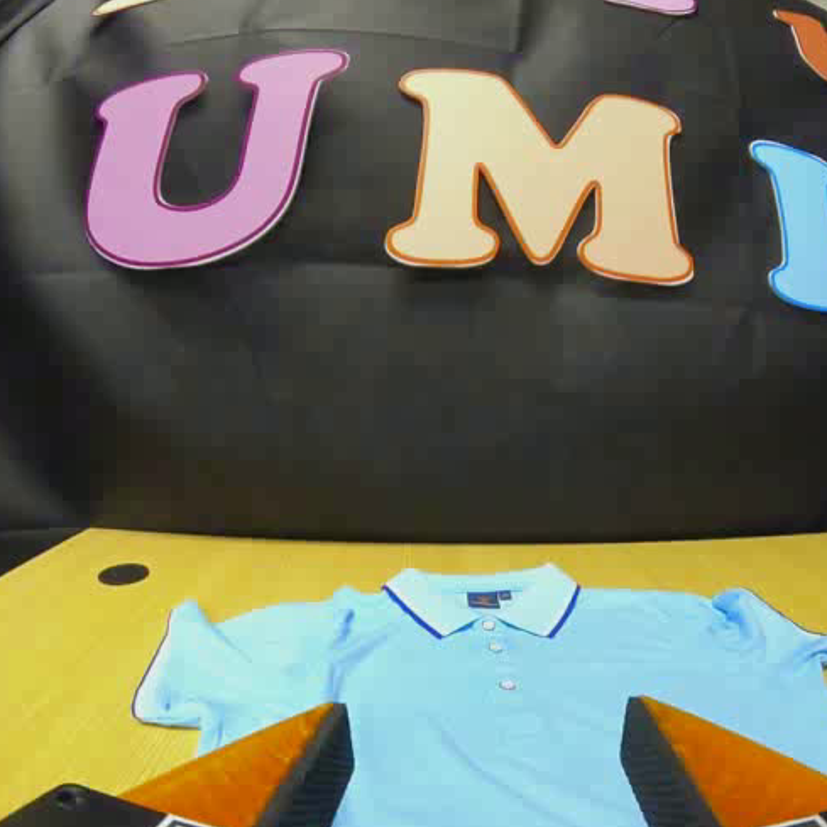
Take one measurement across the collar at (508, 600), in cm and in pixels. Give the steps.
Actual size ≈ 14.9 cm
Edges: (393, 600), (575, 600)
Size in pixels = 575 − 393 = 182 px
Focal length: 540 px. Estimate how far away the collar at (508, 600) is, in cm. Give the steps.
Depth = focal length × actual size / size in pixels = 540 × 14.9 / 182 = 44.2 cm
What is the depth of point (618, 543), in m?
0.609
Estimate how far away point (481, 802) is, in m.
0.216
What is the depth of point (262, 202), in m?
0.447
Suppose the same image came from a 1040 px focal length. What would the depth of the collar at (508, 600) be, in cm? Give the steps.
Depth = focal length × actual size / size in pixels = 1040 × 14.9 / 182 = 85.1 cm
